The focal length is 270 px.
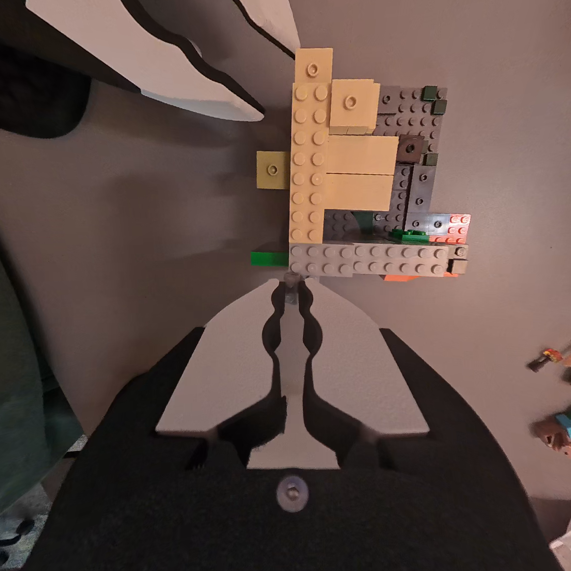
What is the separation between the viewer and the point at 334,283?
233 millimetres

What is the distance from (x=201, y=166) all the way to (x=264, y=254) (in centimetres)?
11.1

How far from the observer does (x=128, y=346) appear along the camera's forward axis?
0.881 ft

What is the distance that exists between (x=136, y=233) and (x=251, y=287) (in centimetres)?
10.7

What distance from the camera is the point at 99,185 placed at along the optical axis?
233 mm

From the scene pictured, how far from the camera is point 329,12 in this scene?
190 mm

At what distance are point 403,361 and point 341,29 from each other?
221 millimetres

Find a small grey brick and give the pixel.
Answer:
(290, 292)

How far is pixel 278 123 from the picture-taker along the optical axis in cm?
20.8

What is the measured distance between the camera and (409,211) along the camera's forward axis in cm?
18.6

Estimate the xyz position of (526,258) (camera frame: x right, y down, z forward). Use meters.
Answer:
(0.189, -0.020, 0.212)

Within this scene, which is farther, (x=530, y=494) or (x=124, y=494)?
(x=530, y=494)

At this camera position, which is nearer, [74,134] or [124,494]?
[124,494]

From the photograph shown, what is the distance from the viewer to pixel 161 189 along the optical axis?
0.229 metres

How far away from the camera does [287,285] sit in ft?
0.469

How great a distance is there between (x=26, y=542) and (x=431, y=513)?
8.347 ft

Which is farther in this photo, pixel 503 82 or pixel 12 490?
pixel 12 490

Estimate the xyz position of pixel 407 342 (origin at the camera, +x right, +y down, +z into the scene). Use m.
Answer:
(0.109, 0.051, 0.239)

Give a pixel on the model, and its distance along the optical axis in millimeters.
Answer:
[309, 151], 125 millimeters
